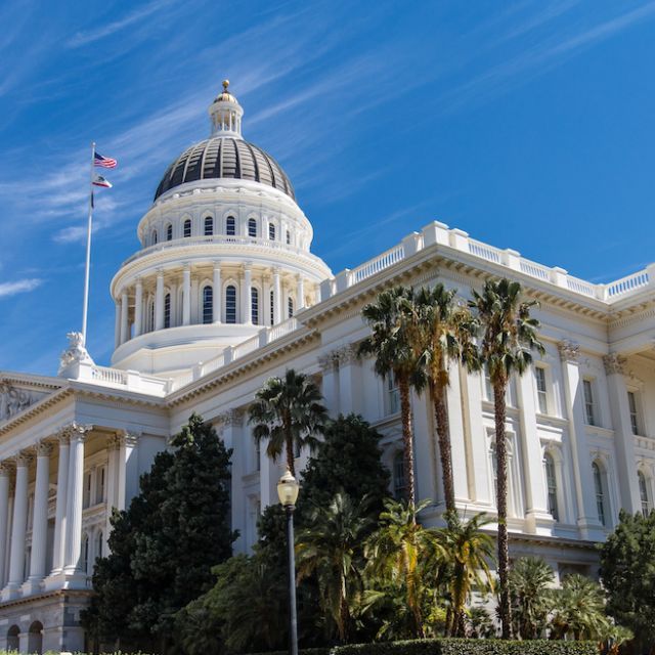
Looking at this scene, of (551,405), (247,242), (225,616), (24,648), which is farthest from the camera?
(247,242)

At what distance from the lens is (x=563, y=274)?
45625mm

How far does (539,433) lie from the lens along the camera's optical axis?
1677 inches

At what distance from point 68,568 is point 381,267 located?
23.0 metres

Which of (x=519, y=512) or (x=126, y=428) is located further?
(x=126, y=428)

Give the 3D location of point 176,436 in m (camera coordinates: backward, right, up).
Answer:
(-50.34, -7.64, -5.52)

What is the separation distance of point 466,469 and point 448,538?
786 cm

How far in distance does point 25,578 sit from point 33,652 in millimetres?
12417

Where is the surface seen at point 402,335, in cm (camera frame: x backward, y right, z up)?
(-3406, 258, -26)

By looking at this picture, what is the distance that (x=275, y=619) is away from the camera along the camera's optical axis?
35.2 m

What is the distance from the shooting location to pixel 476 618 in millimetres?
32938

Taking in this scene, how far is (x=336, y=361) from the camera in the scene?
44.3m

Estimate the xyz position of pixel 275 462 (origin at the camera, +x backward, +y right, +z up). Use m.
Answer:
(-47.44, -2.46, -6.42)

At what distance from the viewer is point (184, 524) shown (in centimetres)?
4662

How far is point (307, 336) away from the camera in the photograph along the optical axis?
4753 cm

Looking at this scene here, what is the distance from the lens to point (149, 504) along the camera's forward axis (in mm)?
50031

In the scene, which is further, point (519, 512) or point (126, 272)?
point (126, 272)

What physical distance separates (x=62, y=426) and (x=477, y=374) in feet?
87.0

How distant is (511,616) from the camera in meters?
32.1

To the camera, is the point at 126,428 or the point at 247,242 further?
the point at 247,242

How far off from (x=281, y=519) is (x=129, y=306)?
44.3m

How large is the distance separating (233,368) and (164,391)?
28.9 feet

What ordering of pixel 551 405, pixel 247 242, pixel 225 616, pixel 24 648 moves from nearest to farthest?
1. pixel 225 616
2. pixel 551 405
3. pixel 24 648
4. pixel 247 242
